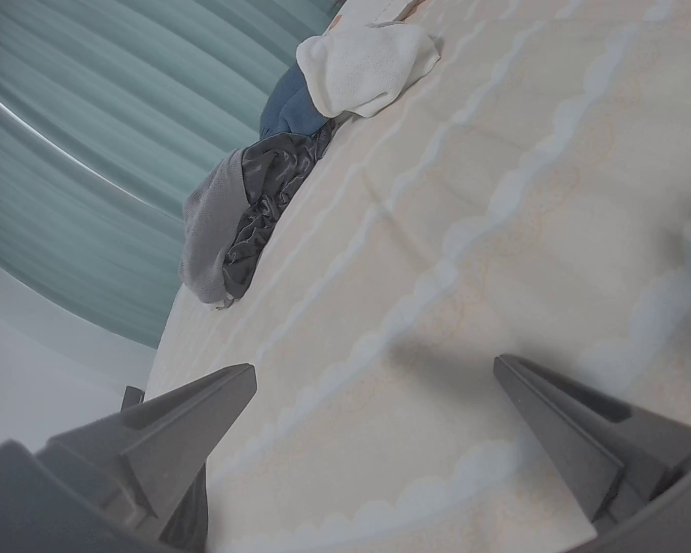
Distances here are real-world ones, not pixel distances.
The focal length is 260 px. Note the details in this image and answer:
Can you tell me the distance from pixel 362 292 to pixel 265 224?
0.258 meters

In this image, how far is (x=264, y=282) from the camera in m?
0.306

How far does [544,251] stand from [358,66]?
25.0 cm

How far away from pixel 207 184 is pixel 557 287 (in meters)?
0.413

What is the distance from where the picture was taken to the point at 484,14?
0.162 meters

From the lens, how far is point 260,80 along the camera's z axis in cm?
114.5

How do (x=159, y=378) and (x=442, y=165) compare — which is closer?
(x=442, y=165)

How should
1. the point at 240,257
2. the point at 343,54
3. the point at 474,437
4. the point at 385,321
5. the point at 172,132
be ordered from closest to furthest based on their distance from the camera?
1. the point at 474,437
2. the point at 385,321
3. the point at 343,54
4. the point at 240,257
5. the point at 172,132

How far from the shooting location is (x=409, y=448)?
0.329 feet

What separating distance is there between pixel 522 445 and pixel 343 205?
0.674ft

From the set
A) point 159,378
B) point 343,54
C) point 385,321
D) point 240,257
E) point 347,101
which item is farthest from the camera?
point 159,378

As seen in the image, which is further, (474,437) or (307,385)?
(307,385)

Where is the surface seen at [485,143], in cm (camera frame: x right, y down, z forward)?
(7.8, -7.3, 12.2)

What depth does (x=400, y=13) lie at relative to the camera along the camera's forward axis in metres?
0.356

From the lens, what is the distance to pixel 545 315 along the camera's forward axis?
0.253 feet

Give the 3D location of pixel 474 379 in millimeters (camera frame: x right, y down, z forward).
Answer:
(48, 40, 91)

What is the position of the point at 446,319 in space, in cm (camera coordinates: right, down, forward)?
(4.3, 2.0, 11.0)

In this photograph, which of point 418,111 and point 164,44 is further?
point 164,44

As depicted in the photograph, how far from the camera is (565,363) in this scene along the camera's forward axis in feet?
0.221

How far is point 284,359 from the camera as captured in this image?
20.5cm

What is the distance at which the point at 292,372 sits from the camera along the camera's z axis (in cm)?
18.9

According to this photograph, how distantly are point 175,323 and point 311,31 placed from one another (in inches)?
62.21

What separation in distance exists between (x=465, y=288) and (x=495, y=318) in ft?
0.063
